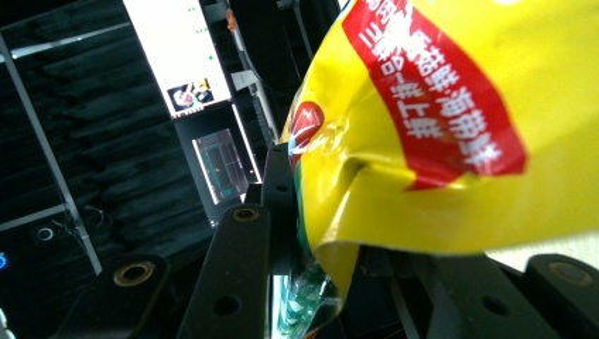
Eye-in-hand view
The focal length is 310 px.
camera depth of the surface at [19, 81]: 203 centimetres.
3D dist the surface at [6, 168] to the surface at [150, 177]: 99 centimetres.
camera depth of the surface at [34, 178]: 212 centimetres.
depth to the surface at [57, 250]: 214 centimetres.
